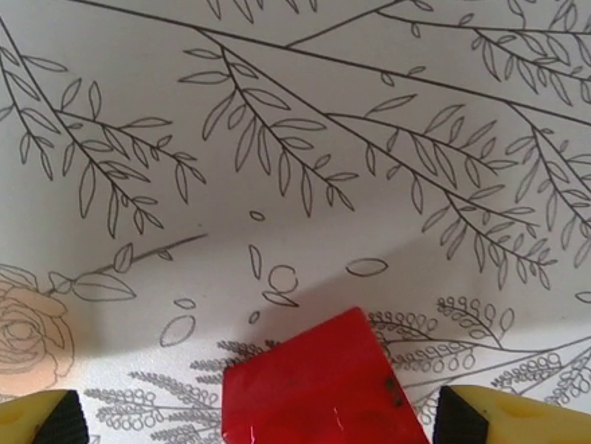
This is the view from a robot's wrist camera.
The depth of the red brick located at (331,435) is 89 millimeters.
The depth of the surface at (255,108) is 94 millimeters.
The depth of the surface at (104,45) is 87 millimeters.
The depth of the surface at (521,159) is 102 millimeters.
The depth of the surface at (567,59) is 98 millimeters.
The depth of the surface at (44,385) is 104 millimeters.
